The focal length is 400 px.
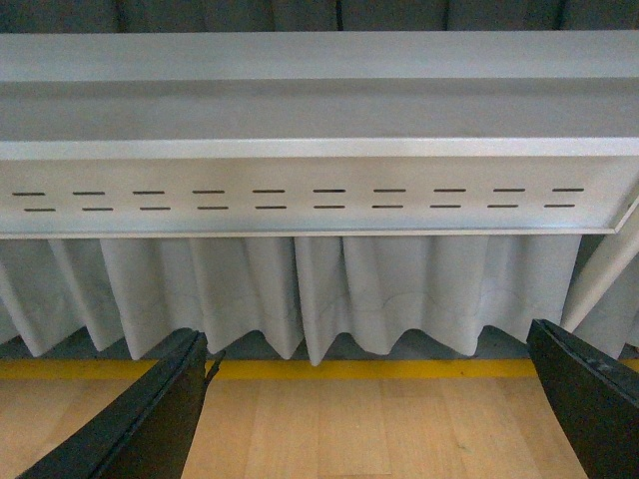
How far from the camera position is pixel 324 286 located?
0.719 metres

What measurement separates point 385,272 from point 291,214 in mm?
258

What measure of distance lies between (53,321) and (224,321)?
1.128ft

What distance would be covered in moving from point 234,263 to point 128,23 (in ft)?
1.341

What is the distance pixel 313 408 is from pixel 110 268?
449mm

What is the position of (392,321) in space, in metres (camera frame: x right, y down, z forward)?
(0.133, 0.143, 0.733)

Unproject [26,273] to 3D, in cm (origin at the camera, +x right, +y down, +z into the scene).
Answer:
(-54.1, 5.4, 72.4)

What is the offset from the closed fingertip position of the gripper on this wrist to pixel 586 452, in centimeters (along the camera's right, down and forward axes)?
(4.7, 2.0, -2.0)

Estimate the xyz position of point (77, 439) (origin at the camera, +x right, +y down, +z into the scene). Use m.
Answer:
(-0.041, 0.033, 0.066)

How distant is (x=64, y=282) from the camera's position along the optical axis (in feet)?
2.546

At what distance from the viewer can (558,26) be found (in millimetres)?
586

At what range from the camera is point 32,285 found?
28.82 inches

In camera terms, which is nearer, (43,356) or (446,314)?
(446,314)

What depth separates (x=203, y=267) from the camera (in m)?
0.710

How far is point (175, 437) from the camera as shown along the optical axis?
0.081 m

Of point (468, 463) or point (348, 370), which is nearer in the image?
point (468, 463)

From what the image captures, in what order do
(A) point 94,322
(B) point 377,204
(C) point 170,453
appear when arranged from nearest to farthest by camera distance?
(C) point 170,453 → (B) point 377,204 → (A) point 94,322

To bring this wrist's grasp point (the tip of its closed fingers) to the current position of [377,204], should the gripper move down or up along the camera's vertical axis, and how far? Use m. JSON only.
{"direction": "up", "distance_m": 0.081}

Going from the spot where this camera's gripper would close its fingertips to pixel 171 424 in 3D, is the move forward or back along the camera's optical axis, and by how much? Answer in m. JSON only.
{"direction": "back", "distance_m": 0.021}

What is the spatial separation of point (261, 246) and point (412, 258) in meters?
0.278

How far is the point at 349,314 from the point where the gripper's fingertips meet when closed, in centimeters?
68.6

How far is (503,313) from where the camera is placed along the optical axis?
717mm

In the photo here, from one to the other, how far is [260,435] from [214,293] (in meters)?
0.269

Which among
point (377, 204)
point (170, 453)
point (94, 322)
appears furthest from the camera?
point (94, 322)

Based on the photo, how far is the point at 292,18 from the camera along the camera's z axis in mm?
540

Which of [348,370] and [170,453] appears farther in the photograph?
[348,370]

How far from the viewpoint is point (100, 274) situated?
2.475 feet
